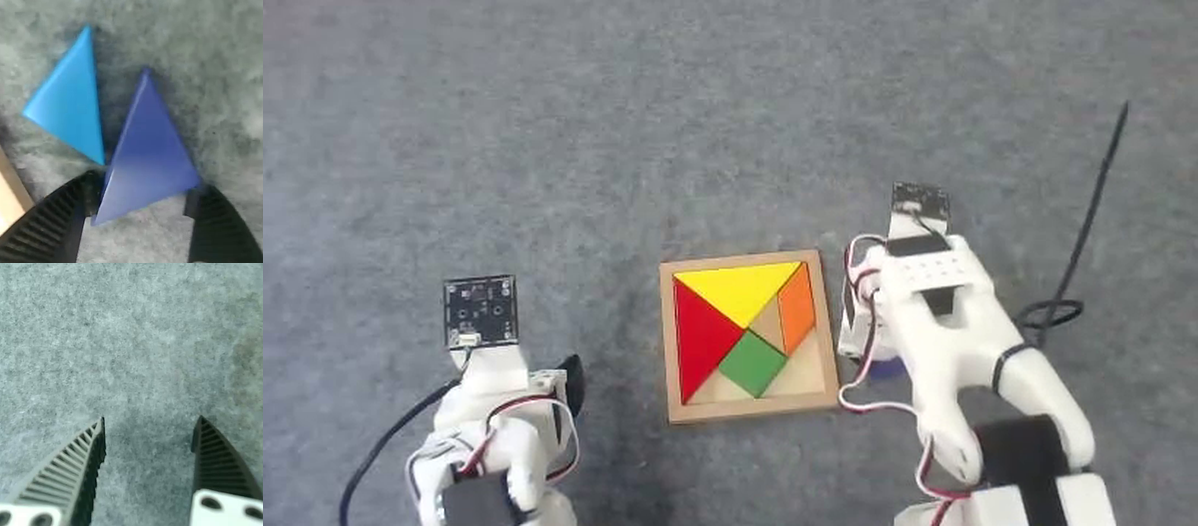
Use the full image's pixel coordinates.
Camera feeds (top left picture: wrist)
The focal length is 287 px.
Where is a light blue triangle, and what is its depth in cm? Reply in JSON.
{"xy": [67, 105], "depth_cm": 9.4}
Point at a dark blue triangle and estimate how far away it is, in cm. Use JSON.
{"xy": [144, 154], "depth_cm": 10.0}
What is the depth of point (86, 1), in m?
0.09
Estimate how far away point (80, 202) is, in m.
0.11
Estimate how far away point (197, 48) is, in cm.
9.2
